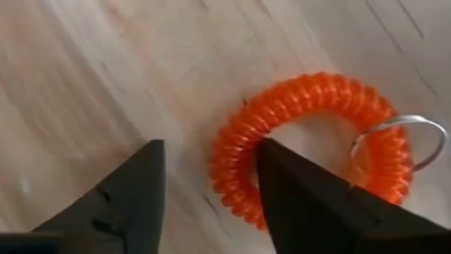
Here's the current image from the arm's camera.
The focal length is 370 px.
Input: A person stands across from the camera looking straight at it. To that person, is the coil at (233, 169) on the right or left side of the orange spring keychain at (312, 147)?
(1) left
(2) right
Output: (2) right
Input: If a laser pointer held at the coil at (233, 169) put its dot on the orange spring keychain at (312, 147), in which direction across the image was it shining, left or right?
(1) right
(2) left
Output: (1) right
